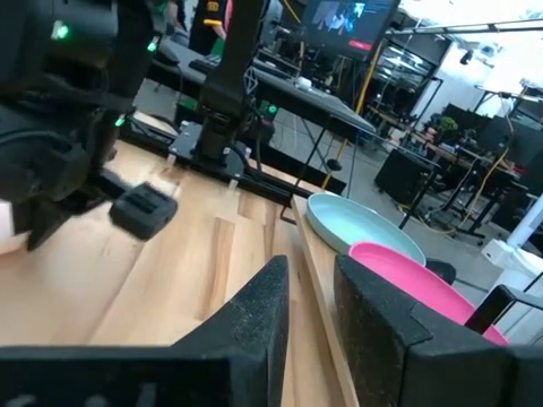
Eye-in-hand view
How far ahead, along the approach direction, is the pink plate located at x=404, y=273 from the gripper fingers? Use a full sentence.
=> In the gripper's forward direction, the gap from the tips to the pink plate located at x=404, y=273 measures 27.0 cm.
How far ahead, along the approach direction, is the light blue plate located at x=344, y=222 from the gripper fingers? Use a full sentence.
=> Along the gripper's pointing direction, the light blue plate located at x=344, y=222 lies ahead of the fingertips by 40.4 cm.
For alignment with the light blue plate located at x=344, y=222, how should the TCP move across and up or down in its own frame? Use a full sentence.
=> Aligning the claw with the light blue plate located at x=344, y=222 in the gripper frame takes 7.9 cm right and 15.9 cm down.
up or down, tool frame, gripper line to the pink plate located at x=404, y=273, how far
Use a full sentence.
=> Aligning the fingers with the pink plate located at x=404, y=273, as seen in the wrist camera, takes a vertical move of 16.5 cm down.
